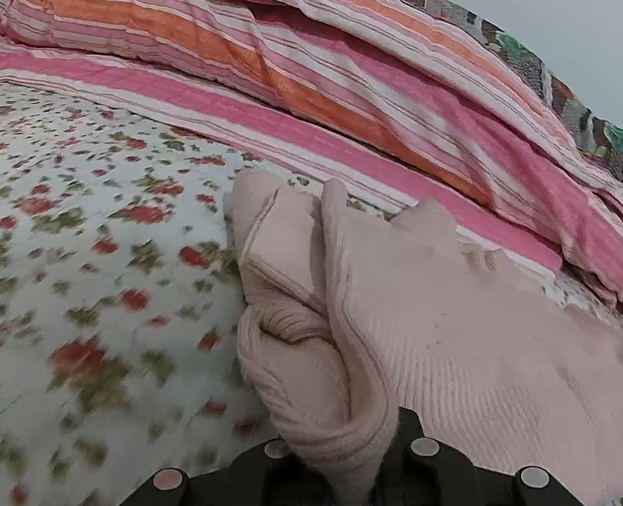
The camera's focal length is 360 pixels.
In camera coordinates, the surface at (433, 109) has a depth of 378 mm.
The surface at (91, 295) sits 141 mm from the camera.
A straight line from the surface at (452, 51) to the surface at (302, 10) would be 185 mm long.
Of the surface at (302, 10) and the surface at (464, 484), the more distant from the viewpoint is the surface at (302, 10).
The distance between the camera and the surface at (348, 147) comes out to 406 mm.
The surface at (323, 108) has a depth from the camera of 393 mm.
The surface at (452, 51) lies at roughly 367 mm from the camera.
